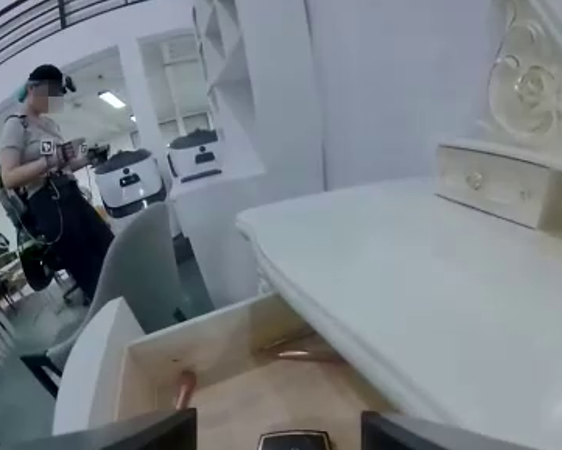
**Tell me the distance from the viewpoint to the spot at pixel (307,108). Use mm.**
Roughly 908 mm from the viewpoint.

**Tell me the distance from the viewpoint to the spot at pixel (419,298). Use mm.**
Roughly 138 mm from the viewpoint.

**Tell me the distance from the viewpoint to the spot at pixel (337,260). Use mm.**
Roughly 198 mm from the viewpoint.

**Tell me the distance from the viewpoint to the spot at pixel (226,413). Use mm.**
Roughly 194 mm from the viewpoint.

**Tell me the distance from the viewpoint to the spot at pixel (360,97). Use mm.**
Roughly 709 mm from the viewpoint.

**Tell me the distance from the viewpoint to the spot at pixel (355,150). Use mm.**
Roughly 791 mm from the viewpoint.

